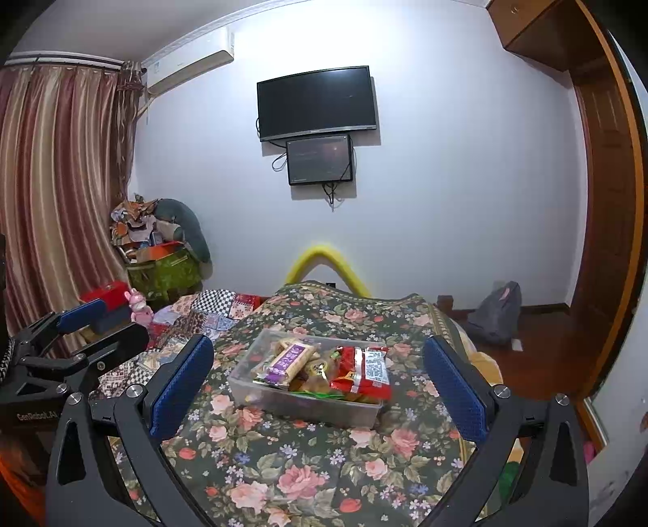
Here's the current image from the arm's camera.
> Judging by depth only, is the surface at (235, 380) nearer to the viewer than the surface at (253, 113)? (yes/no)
yes
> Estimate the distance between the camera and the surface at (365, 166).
142cm
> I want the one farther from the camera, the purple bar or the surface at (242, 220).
the surface at (242, 220)
